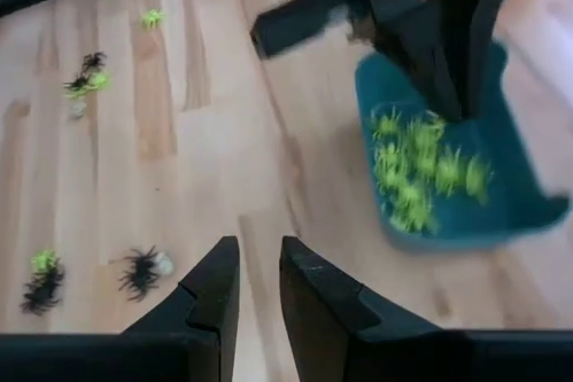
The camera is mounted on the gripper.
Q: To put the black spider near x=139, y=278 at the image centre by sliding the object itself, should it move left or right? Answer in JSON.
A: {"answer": "right"}
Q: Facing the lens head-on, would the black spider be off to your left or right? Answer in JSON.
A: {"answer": "right"}
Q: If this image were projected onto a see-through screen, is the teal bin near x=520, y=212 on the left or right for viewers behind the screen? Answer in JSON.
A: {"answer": "left"}
